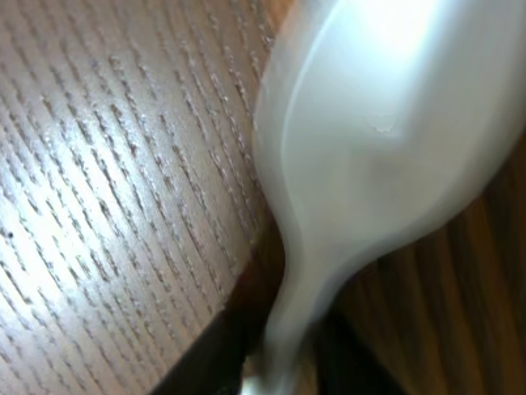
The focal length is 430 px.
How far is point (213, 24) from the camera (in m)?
0.077
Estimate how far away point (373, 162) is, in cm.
8.0
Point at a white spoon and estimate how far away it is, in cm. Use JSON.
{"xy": [408, 68], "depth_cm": 7.4}
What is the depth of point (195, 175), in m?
0.086
